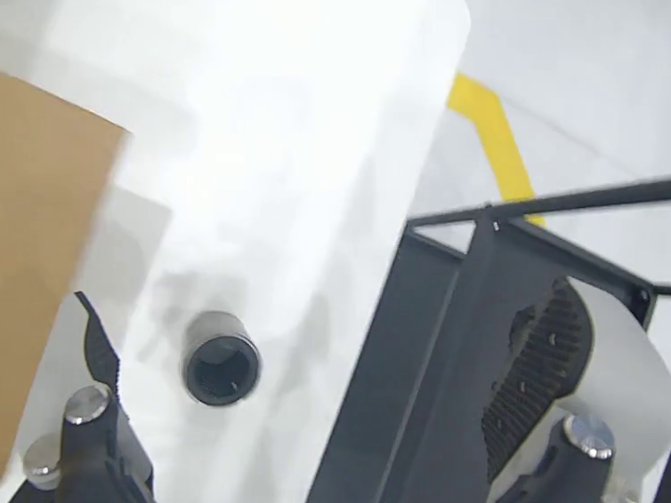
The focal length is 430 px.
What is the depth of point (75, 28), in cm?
28.0
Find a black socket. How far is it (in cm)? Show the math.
Location: (222, 371)
Endpoints: (182, 359), (260, 359)
Size in pixels = 260 - 182 = 78 px
True size: about 4.7 cm
Distance = focal length * true size / size in pixels = 430 * 4.7 / 78 = 25.9 cm
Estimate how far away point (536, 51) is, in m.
1.12
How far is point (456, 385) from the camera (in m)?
0.62
